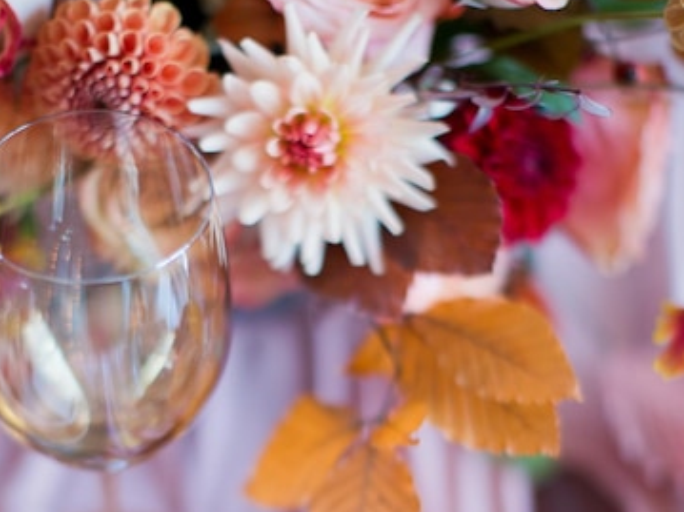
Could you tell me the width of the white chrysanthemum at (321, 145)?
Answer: roughly 8.7 cm
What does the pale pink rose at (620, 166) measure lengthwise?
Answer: roughly 8.4 cm
